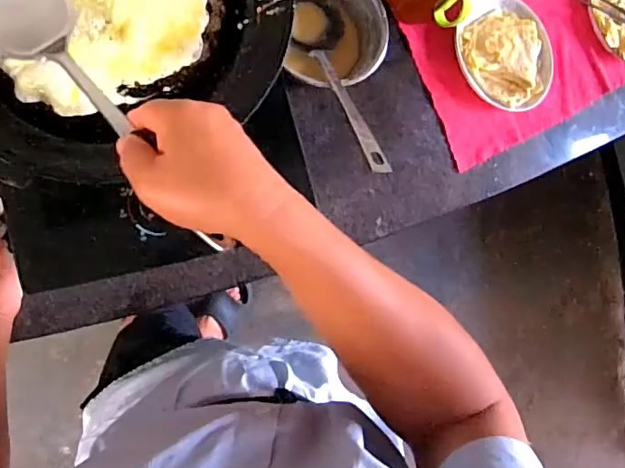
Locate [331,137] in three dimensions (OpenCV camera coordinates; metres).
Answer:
(0.026, -0.120, 0.702)

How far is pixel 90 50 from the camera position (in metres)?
0.479

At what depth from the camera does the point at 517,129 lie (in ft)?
2.530

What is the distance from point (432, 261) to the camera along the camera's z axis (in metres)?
1.458

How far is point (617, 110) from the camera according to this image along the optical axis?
0.839m

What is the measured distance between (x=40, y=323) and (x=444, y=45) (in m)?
0.646

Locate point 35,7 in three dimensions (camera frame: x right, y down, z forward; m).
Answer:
(-0.263, -0.220, 0.457)

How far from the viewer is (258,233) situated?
35.8 cm

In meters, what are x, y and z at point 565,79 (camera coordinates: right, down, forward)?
(0.416, -0.216, 0.796)

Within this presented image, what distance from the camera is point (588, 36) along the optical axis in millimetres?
807

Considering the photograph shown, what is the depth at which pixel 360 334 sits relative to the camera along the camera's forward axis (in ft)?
1.261

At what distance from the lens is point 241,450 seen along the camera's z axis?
36.2 cm

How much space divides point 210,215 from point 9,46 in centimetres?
28.5

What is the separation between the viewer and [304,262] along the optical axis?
0.368 m
